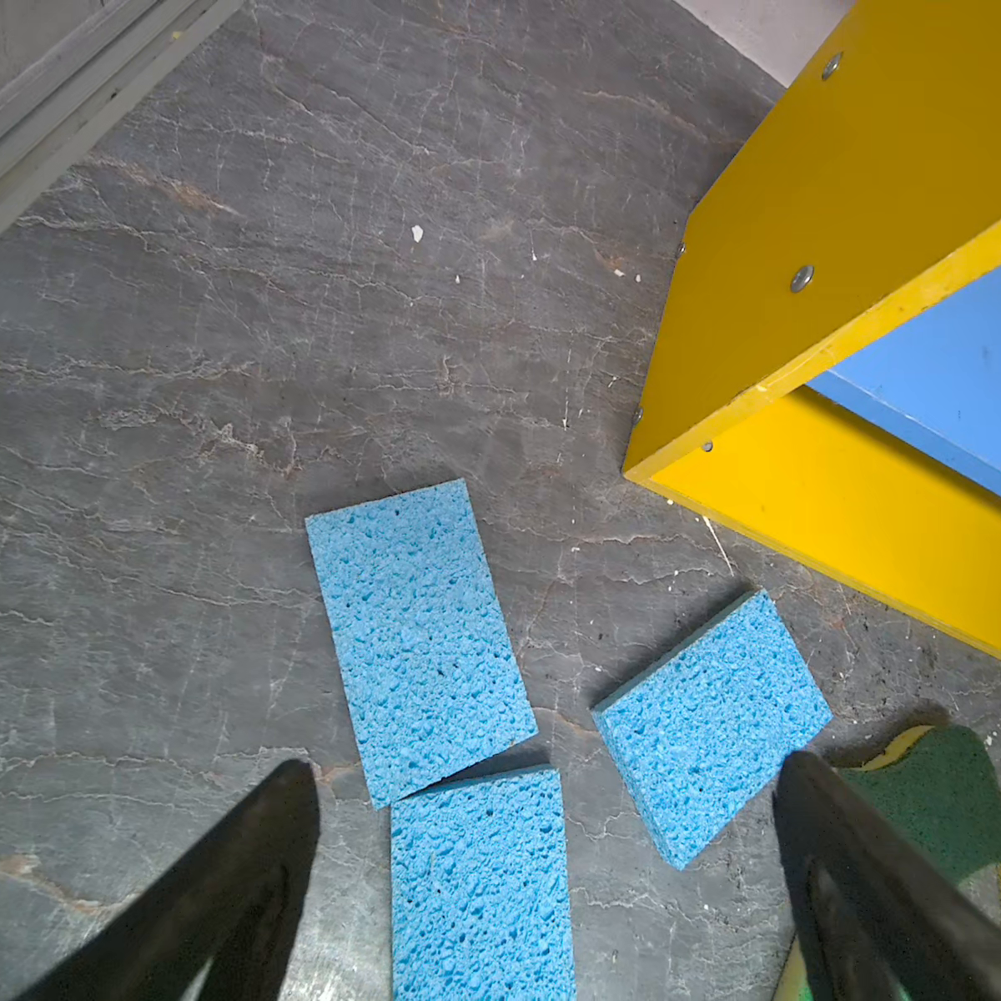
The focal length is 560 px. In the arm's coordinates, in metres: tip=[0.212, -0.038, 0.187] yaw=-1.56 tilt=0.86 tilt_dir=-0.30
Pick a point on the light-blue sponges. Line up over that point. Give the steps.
Light-blue sponges: pixel (419, 632)
Going straight down, the gripper lands at: (421, 732)
Error right in the image ≈ -0.005 m
Error up in the image ≈ 0.039 m
Image right, in the arm's axes = (cos(yaw), sin(yaw)) = (cos(-1.56), sin(-1.56)) = (0.011, -1.000)
Image up, in the arm's axes = (-sin(yaw), cos(yaw)) = (1.000, 0.011)
Move = error right · image right + error up · image up = -0.005 · (0.011, -1.000) + 0.039 · (1.000, 0.011) = (0.039, 0.005) m
Target = tip + move = (0.212, -0.038) + (0.039, 0.005) = (0.251, -0.033) m
Length of the move = √(0.039² + 0.005²) = 0.039 m
Lined up before moving (within 0.02 m)? 0.039 ≥ 0.02, so no
